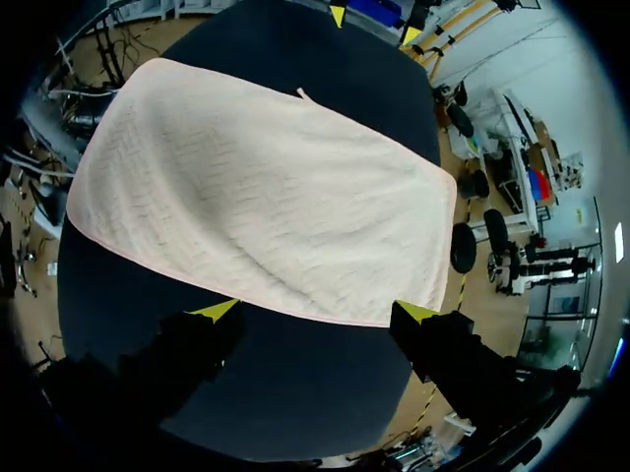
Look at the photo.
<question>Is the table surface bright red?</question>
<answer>No, the table surface is dark.</answer>
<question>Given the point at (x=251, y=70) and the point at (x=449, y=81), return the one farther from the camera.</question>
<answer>The point at (x=449, y=81)</answer>
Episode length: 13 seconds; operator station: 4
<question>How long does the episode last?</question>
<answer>13 seconds</answer>
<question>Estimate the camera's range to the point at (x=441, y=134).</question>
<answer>158.8 centimeters</answer>
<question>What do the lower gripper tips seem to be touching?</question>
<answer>The edge of a pale cloth</answer>
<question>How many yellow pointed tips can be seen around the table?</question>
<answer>There are four yellow pointed tips.</answer>
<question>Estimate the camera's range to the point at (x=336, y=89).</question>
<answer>33.0 centimeters</answer>
